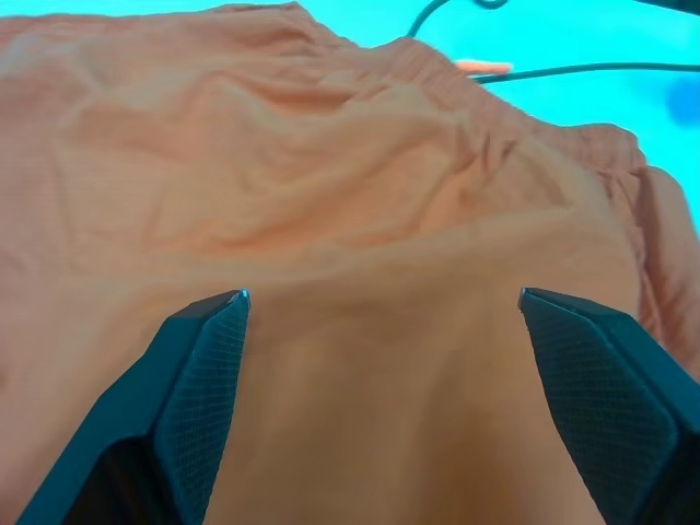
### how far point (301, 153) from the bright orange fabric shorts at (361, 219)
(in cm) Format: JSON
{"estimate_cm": 4.0}

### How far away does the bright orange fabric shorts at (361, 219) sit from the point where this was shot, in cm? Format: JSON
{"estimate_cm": 16.6}

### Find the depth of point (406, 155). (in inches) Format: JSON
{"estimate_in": 7.3}

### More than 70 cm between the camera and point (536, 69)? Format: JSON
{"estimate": false}

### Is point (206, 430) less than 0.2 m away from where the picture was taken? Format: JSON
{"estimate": true}

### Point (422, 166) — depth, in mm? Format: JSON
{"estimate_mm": 184}

